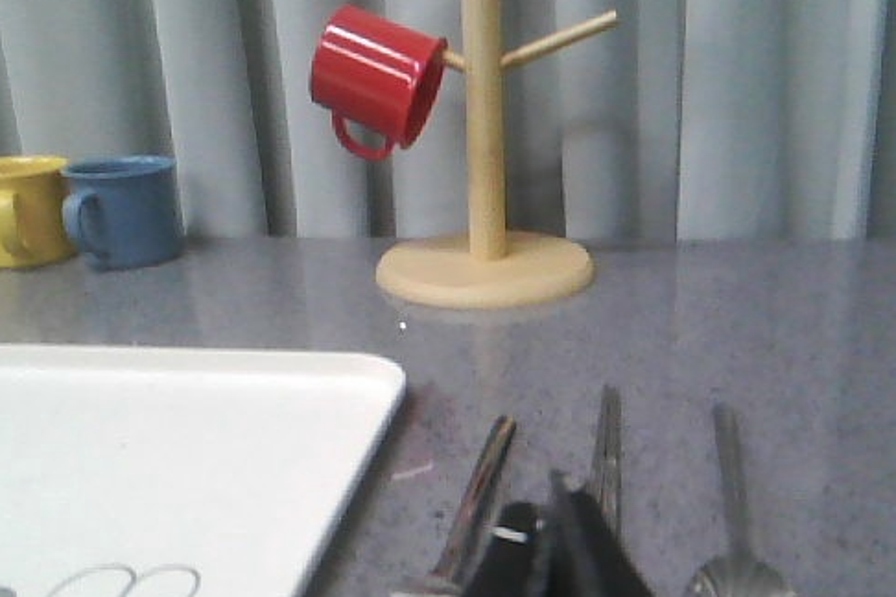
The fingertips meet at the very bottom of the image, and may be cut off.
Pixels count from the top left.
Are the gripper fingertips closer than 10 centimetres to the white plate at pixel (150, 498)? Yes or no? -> No
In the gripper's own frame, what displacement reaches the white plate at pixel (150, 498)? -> 15.3 centimetres left, 11.6 centimetres down and 20.5 centimetres forward
